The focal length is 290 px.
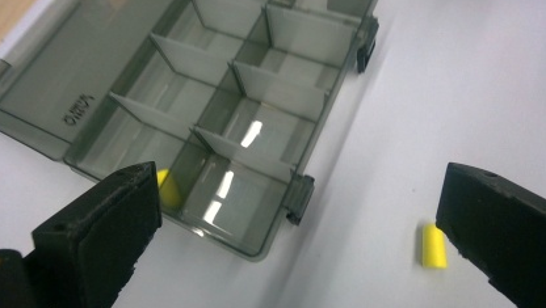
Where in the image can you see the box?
(211, 127)

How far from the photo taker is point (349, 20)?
0.745ft

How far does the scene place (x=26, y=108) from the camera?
229 millimetres

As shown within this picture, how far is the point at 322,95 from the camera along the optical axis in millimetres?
166

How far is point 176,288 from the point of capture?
178 mm

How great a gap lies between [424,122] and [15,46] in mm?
346

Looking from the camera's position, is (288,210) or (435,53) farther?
(435,53)

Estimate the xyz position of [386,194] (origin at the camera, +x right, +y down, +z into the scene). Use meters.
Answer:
(0.073, 0.026, 0.184)

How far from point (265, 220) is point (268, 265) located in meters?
0.03

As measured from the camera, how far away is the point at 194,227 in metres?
0.15

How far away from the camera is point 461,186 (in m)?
0.08

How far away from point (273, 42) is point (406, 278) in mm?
186

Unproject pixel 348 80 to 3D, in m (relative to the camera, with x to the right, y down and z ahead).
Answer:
(0.056, -0.055, 0.213)

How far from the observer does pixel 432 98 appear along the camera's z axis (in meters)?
0.20

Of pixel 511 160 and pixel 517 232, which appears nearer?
pixel 517 232

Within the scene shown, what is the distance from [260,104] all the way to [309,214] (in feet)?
0.28

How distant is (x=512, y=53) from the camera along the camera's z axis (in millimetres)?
208

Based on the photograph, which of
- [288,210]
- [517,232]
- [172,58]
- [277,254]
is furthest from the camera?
[172,58]
